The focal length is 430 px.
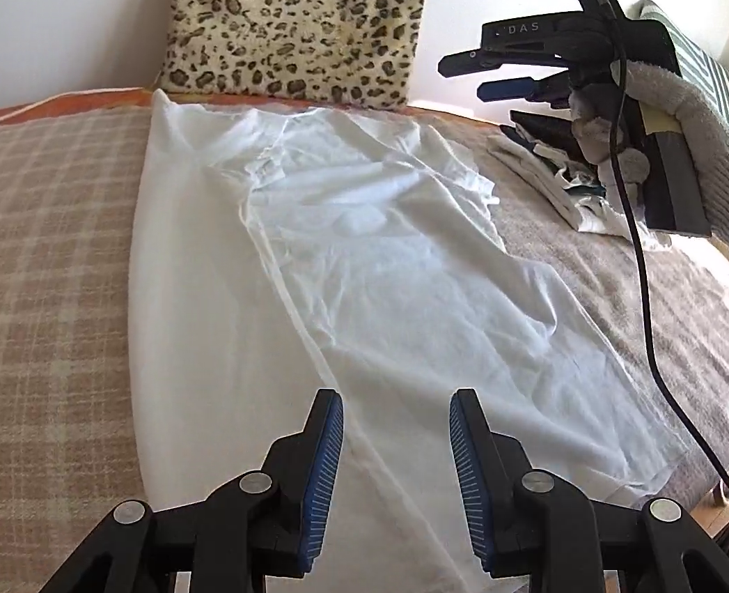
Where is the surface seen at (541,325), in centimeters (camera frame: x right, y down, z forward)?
(12.8, 2.1, 29.3)

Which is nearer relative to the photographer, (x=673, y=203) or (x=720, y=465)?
(x=673, y=203)

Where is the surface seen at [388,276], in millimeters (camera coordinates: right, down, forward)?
(16, -14, 296)

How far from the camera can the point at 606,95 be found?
0.214 metres

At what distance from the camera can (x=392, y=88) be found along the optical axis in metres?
0.574

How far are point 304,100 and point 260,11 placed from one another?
14.6cm

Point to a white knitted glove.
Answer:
(704, 157)

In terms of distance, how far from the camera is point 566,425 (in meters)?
0.229

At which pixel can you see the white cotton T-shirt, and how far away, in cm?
(377,274), 29.5 cm

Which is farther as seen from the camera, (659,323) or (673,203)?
(659,323)

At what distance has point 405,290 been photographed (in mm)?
290

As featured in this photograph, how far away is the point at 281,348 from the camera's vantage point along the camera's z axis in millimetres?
226

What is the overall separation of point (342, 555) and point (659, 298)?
0.415 meters

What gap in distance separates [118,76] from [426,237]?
55.8 centimetres

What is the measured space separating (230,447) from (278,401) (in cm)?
3.5

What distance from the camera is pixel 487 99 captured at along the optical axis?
329 millimetres

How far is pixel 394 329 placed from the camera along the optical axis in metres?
0.260

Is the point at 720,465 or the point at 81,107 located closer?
the point at 720,465

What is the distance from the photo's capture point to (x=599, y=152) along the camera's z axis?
0.227 metres
